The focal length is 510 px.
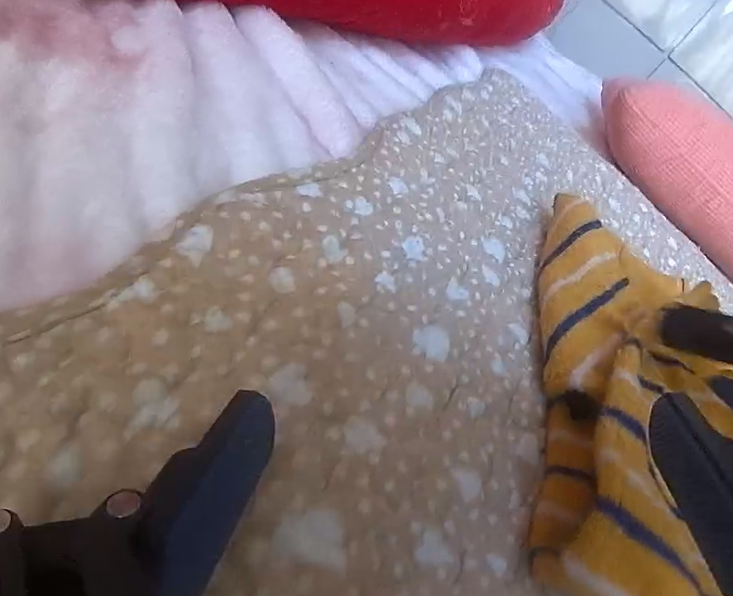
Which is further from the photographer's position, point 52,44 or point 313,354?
point 52,44

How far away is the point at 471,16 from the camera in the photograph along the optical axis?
0.401 m

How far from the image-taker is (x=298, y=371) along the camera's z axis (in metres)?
0.148

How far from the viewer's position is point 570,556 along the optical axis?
134mm

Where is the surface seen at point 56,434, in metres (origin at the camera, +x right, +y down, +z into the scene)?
(-0.071, 0.032, 0.097)

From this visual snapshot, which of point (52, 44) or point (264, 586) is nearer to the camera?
point (264, 586)

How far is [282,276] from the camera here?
0.170 m

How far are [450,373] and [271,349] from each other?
69 mm

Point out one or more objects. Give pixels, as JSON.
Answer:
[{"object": "pale pink blanket", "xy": [12, 130]}, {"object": "sweater", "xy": [600, 444]}]

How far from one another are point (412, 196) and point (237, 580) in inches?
7.53

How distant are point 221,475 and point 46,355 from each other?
56mm

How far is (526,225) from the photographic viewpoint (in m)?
0.310

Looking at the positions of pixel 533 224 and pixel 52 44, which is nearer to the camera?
pixel 52 44

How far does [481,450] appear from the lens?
6.54 inches

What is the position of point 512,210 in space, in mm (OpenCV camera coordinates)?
(93, -56, 311)

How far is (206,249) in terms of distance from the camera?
15.8 centimetres

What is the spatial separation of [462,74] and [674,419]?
17.46 inches

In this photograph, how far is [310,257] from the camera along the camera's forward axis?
0.183 meters
